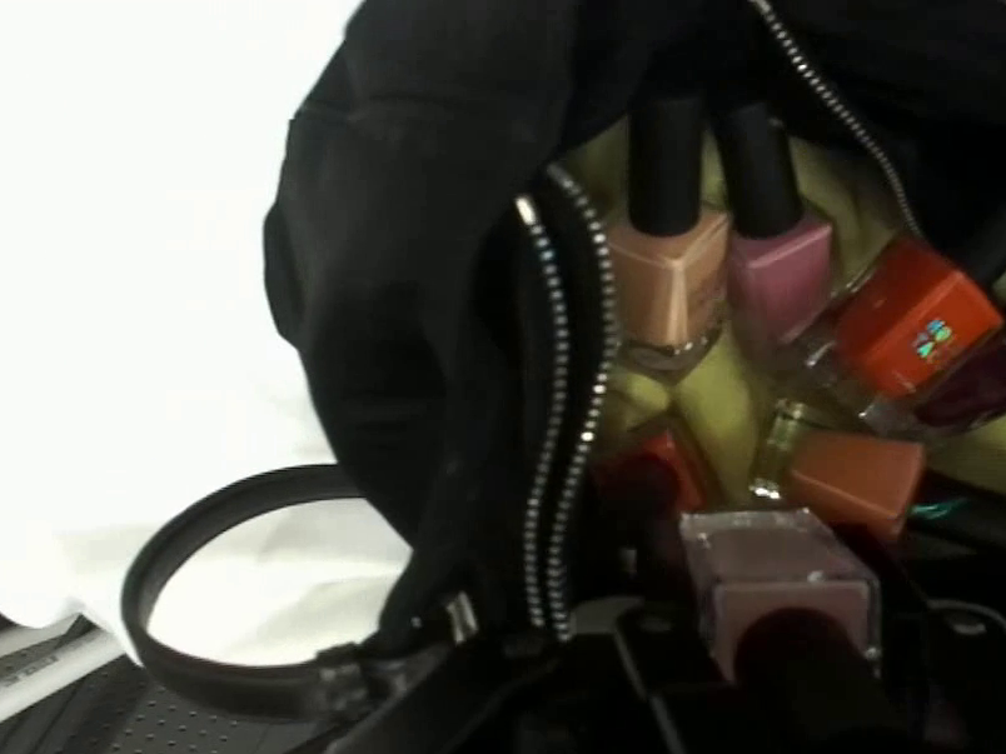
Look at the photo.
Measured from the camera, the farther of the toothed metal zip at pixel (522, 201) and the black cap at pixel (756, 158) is the black cap.
